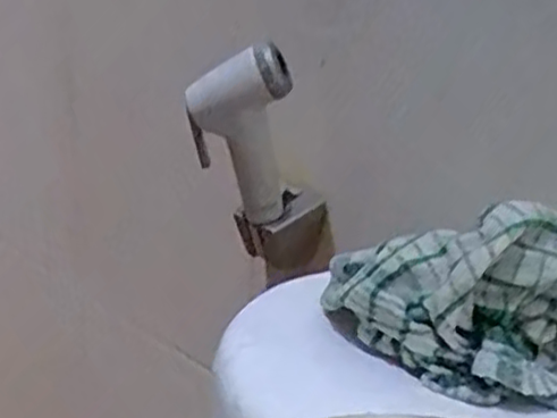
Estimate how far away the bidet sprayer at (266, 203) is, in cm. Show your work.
Endpoints: (229, 58), (289, 279)
True size ≈ 13.9 cm
Size in pixels = √((289 - 229)² + (279 - 58)²) = 229 px
Focal length ≈ 780 px
Depth = focal length · true size / size in pixels = 780 · 13.9 / 229 = 47.3 cm
